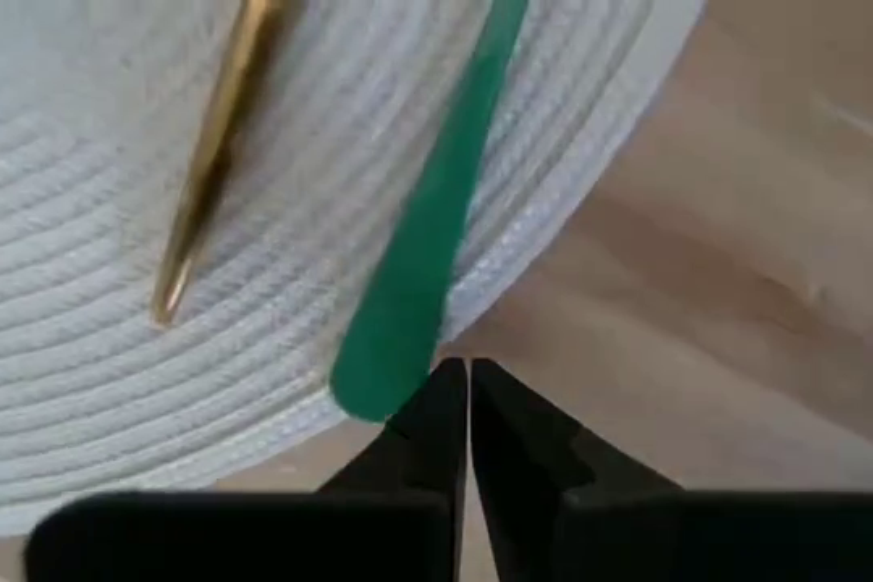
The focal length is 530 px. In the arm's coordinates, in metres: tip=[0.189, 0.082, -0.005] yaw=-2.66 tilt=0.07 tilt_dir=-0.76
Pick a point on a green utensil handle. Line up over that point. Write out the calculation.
Green utensil handle: at (434, 243)
Going straight down, the gripper lands at: (470, 358)
Offset right in the image ≈ -0.008 m
Offset up in the image ≈ 0.028 m
Image right, in the arm's axes = (cos(yaw), sin(yaw)) = (cos(-2.66), sin(-2.66)) = (-0.886, -0.463)
Image up, in the arm's axes = (-sin(yaw), cos(yaw)) = (0.463, -0.886)
Move = offset right * image right + offset up * image up = -0.008 * (-0.886, -0.463) + 0.028 * (0.463, -0.886) = (0.020, -0.021) m
New position = tip + move = (0.189, 0.082) + (0.020, -0.021) = (0.209, 0.061) m
Distance to move = sqrt(0.020^2 + (-0.021)^2) = 0.029 m
Lined up before the move (within 0.02 m)? 0.029 >= 0.02, so no
